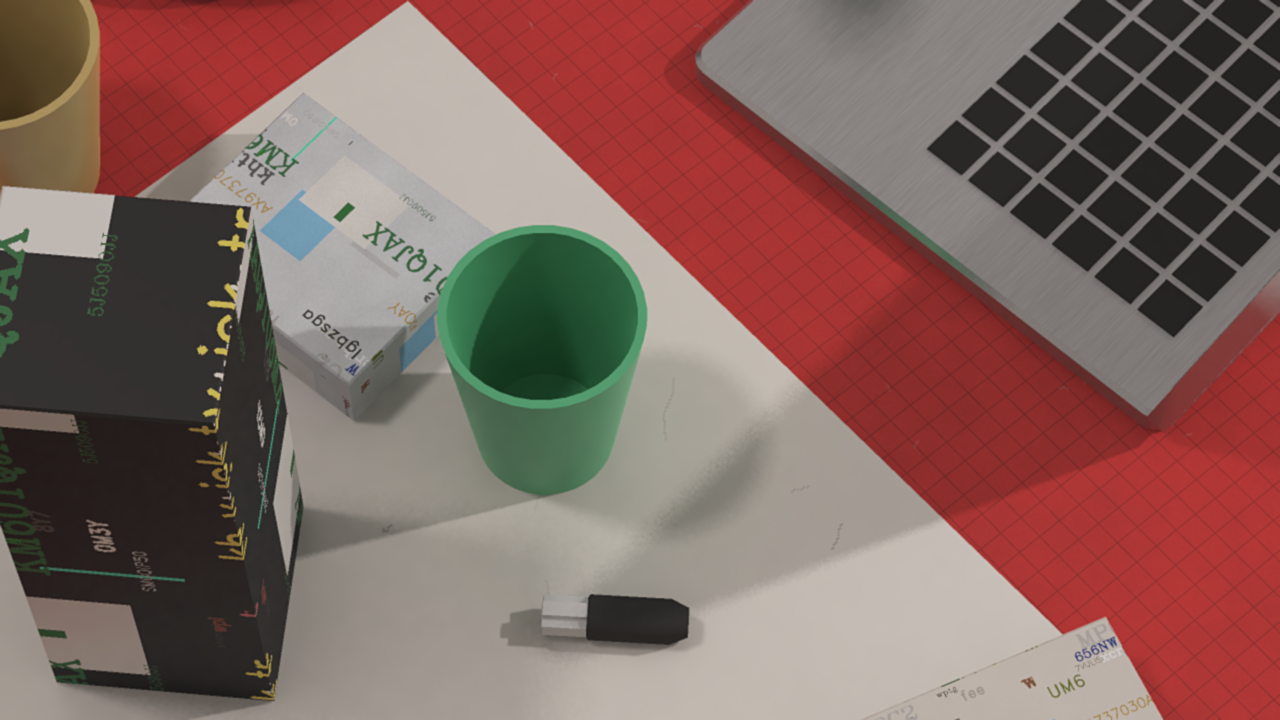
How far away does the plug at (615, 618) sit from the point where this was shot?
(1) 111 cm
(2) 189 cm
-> (1) 111 cm
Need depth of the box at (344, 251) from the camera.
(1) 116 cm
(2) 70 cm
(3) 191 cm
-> (1) 116 cm
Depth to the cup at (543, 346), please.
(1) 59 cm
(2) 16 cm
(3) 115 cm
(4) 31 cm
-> (3) 115 cm
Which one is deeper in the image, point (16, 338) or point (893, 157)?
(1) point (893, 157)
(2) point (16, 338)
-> (1) point (893, 157)
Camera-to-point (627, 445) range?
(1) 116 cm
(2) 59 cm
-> (1) 116 cm
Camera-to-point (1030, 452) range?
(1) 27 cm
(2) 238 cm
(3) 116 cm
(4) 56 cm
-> (3) 116 cm
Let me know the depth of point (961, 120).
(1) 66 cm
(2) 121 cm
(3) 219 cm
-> (2) 121 cm
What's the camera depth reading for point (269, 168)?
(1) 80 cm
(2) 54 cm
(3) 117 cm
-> (3) 117 cm
